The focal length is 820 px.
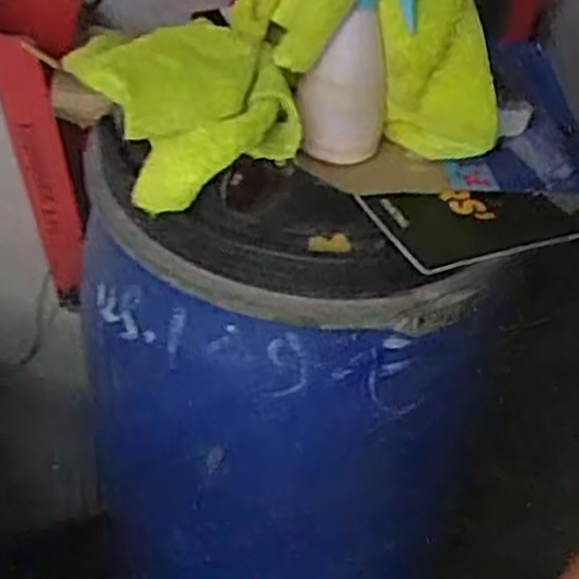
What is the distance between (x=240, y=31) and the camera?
27.71 inches

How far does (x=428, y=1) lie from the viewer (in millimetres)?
664

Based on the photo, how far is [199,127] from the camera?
0.65 meters

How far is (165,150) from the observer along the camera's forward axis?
64.5cm

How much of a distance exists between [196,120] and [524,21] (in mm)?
833

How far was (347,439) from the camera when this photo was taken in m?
0.79

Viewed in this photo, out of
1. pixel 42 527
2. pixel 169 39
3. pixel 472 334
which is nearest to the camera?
pixel 169 39

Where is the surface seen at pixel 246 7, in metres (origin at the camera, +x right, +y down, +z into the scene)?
(-0.035, -0.235, 0.707)

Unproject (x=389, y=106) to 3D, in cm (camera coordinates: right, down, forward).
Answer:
(8.8, -16.0, 72.9)

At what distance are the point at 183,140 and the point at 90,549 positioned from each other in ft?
2.60

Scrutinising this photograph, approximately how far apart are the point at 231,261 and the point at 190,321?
8.1 cm

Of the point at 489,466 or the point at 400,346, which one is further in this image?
the point at 489,466

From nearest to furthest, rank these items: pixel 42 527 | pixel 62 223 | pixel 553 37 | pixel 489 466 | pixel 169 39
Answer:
pixel 169 39
pixel 489 466
pixel 62 223
pixel 42 527
pixel 553 37

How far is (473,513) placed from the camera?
0.92m

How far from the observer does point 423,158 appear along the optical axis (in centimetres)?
74.5

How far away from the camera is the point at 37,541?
1176mm

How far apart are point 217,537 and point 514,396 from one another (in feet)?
1.18

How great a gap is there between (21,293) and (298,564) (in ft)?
1.73

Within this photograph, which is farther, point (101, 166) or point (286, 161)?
point (101, 166)

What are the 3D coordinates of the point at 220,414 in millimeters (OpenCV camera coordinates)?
(-62, 114, 749)

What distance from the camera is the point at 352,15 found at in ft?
2.21

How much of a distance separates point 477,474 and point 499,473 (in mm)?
27
